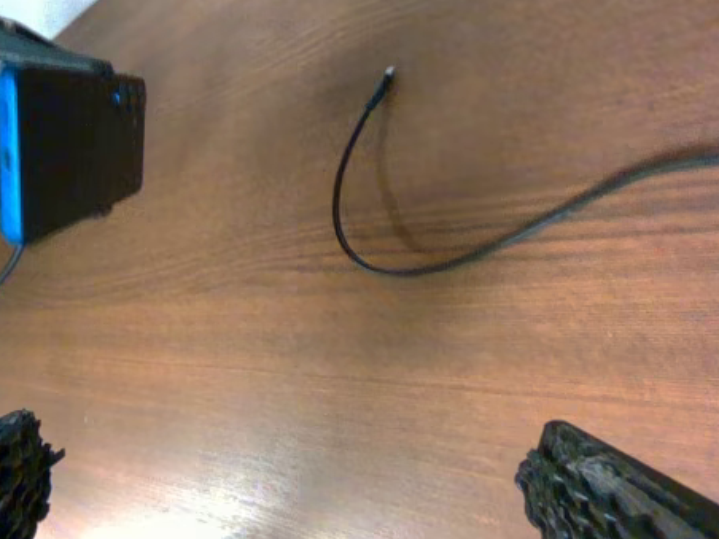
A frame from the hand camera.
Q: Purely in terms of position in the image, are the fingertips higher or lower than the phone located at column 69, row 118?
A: Lower.
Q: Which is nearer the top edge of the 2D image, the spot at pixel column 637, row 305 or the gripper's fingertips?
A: The spot at pixel column 637, row 305.
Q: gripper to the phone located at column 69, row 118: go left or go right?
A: Left.
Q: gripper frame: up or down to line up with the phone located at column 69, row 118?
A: Up.
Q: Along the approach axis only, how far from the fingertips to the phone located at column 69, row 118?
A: Around 6.7 inches.
